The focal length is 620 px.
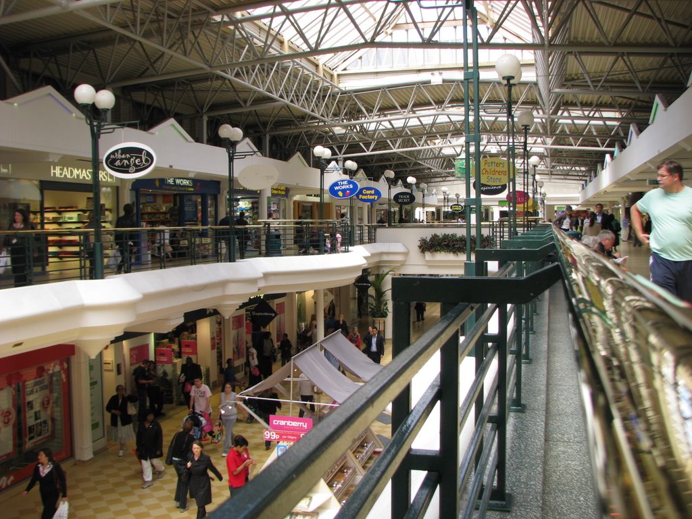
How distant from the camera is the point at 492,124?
122 ft

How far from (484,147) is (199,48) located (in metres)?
31.7

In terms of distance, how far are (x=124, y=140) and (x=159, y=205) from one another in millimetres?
6863

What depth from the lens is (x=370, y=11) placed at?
21625 millimetres

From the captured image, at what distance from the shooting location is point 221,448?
14.7 m

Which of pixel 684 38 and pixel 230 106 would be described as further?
pixel 230 106

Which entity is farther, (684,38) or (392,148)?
(392,148)

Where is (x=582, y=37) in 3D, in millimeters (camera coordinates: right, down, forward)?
(6139, -5770, 16234)

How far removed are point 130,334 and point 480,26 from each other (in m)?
17.4

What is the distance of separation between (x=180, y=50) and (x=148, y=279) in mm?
8884

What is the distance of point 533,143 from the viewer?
39.9m

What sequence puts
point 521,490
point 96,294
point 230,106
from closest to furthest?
point 521,490 → point 96,294 → point 230,106

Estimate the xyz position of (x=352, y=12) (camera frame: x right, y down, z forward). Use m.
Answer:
(0.22, -8.56, 21.66)

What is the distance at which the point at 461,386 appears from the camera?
12.1 ft

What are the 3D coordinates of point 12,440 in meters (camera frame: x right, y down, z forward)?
(-6.60, 3.59, 12.36)

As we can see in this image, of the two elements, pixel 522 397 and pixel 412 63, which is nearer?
pixel 522 397

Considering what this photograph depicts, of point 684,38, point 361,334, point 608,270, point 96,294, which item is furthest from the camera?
point 361,334

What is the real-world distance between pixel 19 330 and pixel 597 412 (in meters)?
9.45

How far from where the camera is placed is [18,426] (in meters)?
12.5

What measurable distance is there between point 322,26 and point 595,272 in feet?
49.4

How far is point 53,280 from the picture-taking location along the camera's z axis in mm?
10547

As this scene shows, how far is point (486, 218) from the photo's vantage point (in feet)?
213

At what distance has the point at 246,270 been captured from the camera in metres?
15.0
